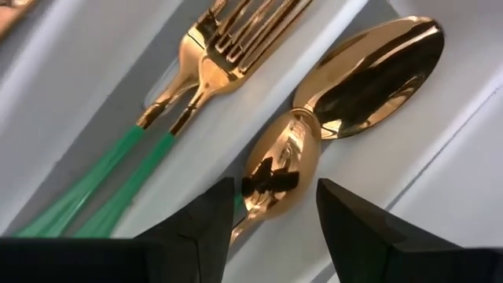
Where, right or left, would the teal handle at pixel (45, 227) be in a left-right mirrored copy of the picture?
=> right
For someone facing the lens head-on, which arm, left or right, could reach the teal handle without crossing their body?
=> right
